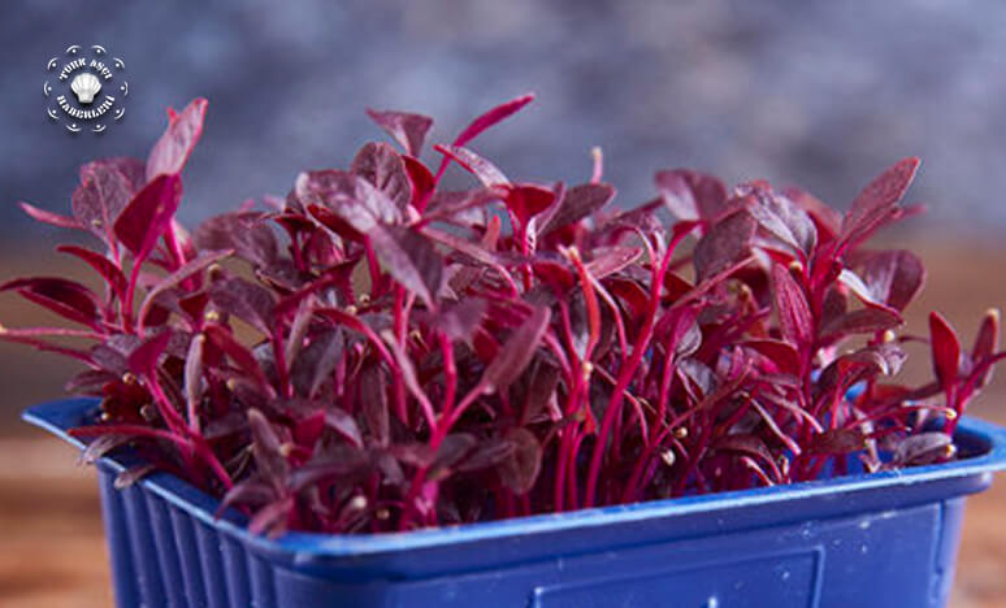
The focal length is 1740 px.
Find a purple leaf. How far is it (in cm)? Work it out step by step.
Position in the image: (347, 199)
Edge pixels: (296, 179), (402, 220)
Size in pixels = √((402 − 296)² + (220 − 179)²) = 114 px
Actual size ≈ 1.5 cm
Depth = focal length × actual size / size in pixels = 1740 × 1.5 / 114 = 22.9 cm
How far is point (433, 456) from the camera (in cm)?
22.6
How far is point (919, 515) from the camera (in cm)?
26.7
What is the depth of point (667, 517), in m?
0.240
